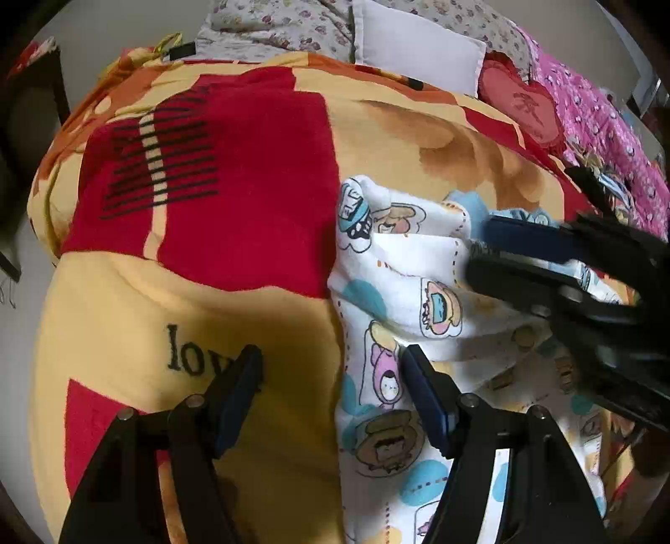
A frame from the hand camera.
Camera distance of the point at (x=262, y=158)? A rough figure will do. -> The point at (x=262, y=158) sits about 6 inches away.
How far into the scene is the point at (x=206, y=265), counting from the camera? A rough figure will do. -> About 5 inches from the camera.
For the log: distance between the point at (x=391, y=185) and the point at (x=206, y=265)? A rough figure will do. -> About 5 inches.
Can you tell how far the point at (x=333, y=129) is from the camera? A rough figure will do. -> Around 6 inches.
